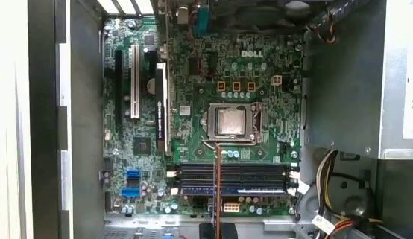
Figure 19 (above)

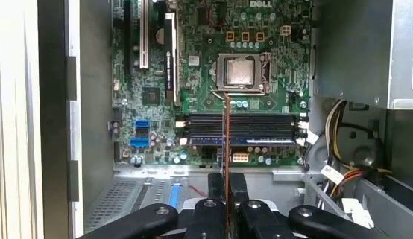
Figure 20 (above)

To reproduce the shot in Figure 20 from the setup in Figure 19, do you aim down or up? Down
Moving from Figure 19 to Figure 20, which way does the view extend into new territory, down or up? Down
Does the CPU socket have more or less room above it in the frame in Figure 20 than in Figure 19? Less
